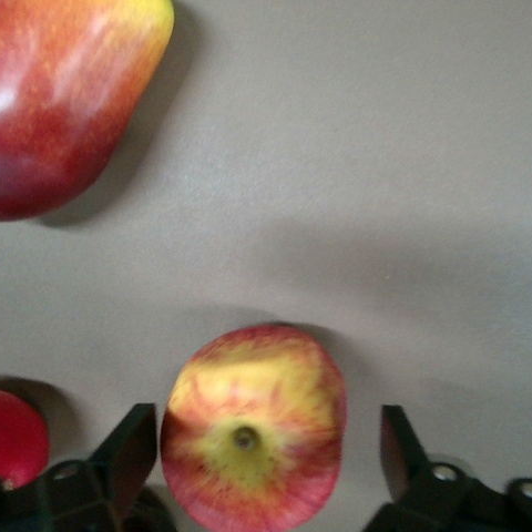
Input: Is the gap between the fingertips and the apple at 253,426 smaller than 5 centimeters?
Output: yes
